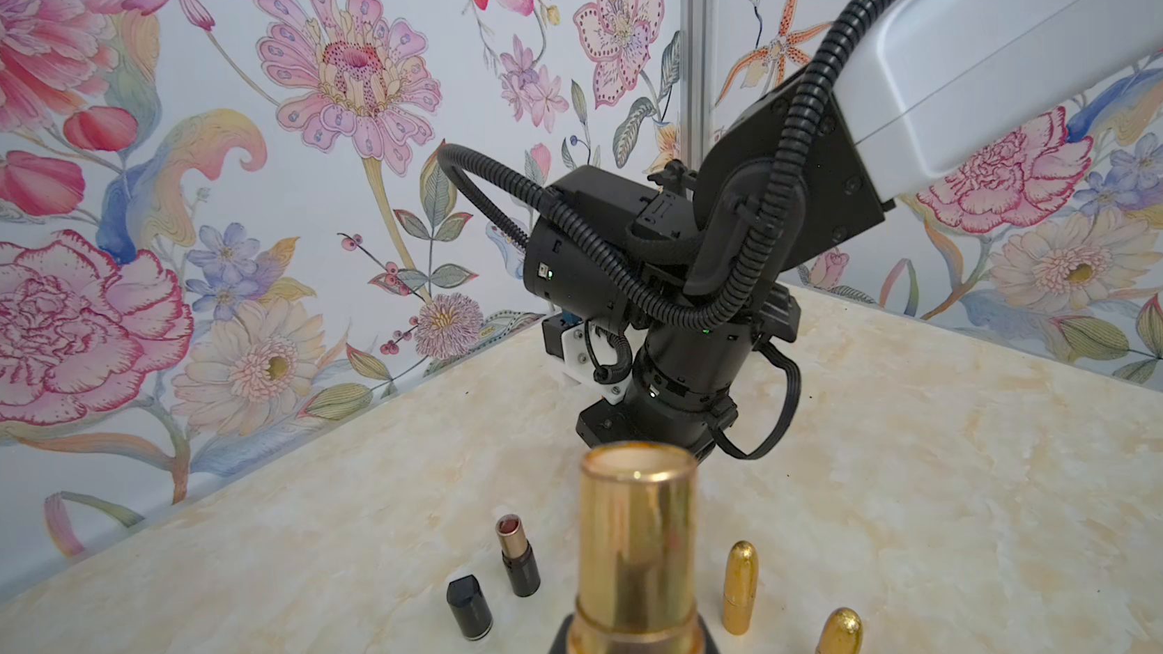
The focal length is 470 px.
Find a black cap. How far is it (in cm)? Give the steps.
Pixel: (467, 600)
Edge pixels: (457, 579), (481, 636)
Apparent size = sqrt((481 - 457)^2 + (636 - 579)^2) = 62 px
Physical size ≈ 4.2 cm
Distance = focal length * physical size / apparent size = 470 * 4.2 / 62 = 31.8 cm
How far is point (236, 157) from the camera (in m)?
0.40
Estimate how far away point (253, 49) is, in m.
0.38
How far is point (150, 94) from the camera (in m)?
0.35
